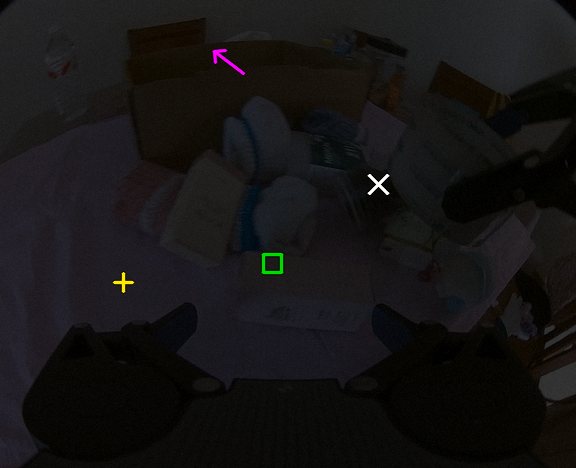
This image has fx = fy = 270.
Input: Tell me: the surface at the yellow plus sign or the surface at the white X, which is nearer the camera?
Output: surface at the yellow plus sign
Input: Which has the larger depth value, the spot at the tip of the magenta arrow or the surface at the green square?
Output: spot at the tip of the magenta arrow
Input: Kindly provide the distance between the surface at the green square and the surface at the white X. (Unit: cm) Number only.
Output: 11.0
